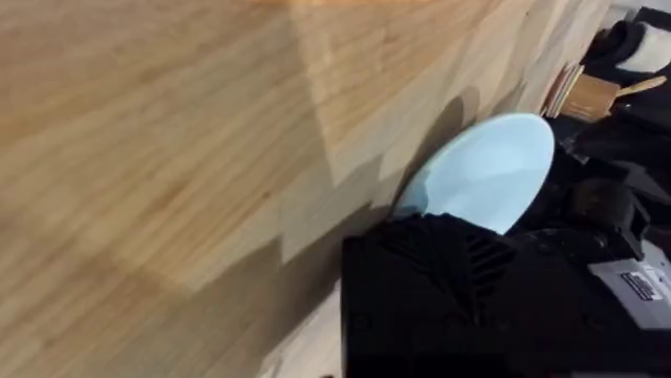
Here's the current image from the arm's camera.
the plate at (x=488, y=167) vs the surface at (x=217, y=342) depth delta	8.9 centimetres.
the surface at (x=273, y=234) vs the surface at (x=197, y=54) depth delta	4.6 centimetres.
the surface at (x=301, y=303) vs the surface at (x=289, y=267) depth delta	2.4 centimetres.
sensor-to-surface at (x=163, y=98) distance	6.2 centimetres.
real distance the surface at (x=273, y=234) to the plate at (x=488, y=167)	13.8 centimetres.
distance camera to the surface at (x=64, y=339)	6.8 centimetres.
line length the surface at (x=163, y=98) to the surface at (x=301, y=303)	10.9 centimetres.
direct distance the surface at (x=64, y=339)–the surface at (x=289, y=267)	6.9 centimetres.
